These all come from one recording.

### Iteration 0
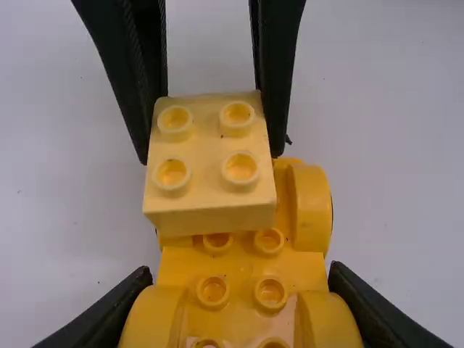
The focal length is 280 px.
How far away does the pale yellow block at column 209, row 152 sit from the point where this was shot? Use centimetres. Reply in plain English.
Around 7.7 centimetres.

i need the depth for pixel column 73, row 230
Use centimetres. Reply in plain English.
Around 12.1 centimetres.

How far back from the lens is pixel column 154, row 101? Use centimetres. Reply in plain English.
It's about 8.8 centimetres away.

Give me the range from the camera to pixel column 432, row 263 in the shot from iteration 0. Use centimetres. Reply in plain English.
The depth is 11.0 centimetres.

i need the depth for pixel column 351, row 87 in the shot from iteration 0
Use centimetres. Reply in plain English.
Somewhere near 17.7 centimetres.


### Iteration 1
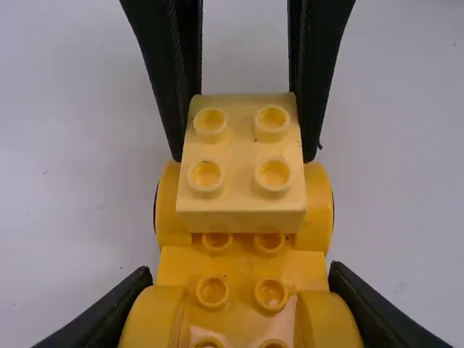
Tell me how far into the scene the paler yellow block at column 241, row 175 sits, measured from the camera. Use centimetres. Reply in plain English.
Close to 7.4 centimetres.

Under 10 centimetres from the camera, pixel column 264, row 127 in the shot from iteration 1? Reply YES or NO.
YES


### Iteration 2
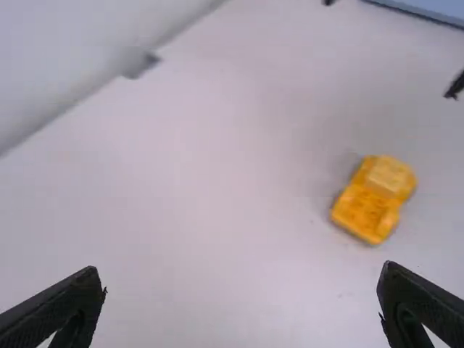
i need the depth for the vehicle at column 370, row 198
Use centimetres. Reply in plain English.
28.7 centimetres or so.


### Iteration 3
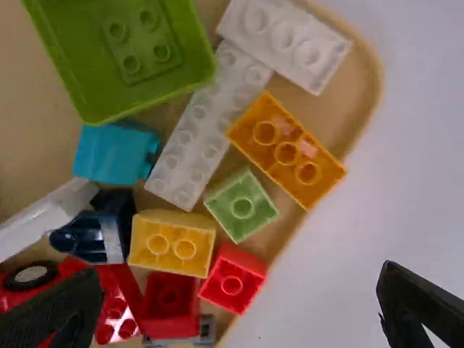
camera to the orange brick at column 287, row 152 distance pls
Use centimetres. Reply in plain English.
Close to 15.5 centimetres.

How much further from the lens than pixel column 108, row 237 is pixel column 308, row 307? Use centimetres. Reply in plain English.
Close to 5.6 centimetres.

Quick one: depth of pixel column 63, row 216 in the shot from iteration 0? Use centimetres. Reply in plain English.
Its depth is about 12.5 centimetres.

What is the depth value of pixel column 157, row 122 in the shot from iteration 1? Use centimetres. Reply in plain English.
Estimated at 15.5 centimetres.

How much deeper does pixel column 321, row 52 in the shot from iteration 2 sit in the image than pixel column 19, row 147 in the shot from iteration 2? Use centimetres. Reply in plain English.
About 6.3 centimetres.

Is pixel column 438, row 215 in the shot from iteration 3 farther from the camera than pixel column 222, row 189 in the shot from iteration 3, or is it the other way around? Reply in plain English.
Pixel column 438, row 215 in the shot from iteration 3 lies farther out.

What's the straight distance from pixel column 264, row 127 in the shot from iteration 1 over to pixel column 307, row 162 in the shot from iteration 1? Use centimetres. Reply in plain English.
Best guess: 2.1 centimetres.

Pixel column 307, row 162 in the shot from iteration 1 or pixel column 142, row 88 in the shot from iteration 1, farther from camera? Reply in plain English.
The farther one is pixel column 142, row 88 in the shot from iteration 1.

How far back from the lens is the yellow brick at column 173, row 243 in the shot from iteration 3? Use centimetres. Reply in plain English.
16.6 centimetres or so.

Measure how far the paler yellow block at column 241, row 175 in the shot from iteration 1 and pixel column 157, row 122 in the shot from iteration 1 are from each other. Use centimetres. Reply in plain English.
Around 9.7 centimetres, point to point.

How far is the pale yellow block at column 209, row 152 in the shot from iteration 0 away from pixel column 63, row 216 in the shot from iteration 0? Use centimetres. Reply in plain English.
roughly 8.9 centimetres

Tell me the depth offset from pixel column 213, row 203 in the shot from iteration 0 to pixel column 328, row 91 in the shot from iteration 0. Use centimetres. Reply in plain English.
Roughly 10.5 centimetres farther from the camera.

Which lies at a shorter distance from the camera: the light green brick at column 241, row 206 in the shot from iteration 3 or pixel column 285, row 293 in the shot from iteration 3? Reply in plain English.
Looks like the light green brick at column 241, row 206 in the shot from iteration 3.

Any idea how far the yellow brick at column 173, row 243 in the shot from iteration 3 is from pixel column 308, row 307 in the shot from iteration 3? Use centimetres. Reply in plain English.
Approximately 11.5 centimetres.

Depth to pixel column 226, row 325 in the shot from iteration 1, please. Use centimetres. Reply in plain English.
7.6 centimetres or so.

